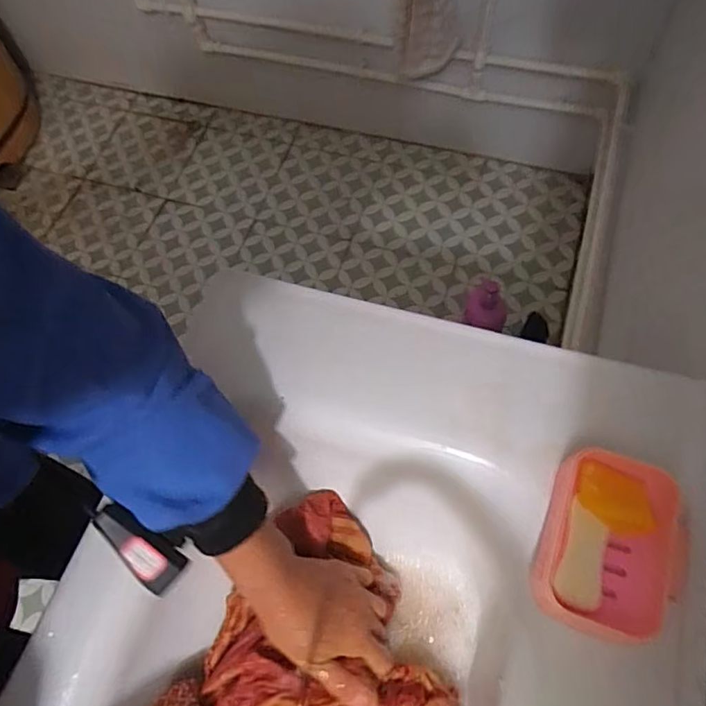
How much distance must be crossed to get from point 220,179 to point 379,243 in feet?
1.691

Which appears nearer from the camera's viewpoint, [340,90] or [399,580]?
[399,580]

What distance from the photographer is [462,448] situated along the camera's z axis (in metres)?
0.450

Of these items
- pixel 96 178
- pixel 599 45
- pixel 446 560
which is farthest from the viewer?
pixel 96 178

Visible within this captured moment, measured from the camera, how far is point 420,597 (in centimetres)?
49.2

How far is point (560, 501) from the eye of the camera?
400 millimetres

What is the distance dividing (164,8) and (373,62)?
0.526 metres

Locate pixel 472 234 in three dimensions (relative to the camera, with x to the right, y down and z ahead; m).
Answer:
(0.328, -0.325, 1.443)

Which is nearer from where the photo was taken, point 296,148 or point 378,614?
point 378,614

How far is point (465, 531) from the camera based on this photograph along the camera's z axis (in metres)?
0.468

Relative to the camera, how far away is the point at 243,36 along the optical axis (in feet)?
4.263

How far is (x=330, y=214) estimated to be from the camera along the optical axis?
1.478 meters

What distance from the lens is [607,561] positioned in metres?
0.390

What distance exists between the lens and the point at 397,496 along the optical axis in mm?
485

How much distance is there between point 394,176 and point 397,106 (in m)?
0.185

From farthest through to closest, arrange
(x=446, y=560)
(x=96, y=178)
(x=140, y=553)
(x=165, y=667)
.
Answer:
(x=96, y=178)
(x=446, y=560)
(x=165, y=667)
(x=140, y=553)

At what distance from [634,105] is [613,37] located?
0.769ft

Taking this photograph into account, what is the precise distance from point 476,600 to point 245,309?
34.2 cm

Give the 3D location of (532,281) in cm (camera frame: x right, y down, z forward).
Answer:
(47.5, -19.0, 139.4)

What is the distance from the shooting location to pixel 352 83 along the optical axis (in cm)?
138.8

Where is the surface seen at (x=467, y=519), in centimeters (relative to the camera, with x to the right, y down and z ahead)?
(10.0, 14.5, 46.2)

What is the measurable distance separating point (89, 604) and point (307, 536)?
0.181 m

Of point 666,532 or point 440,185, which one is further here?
point 440,185
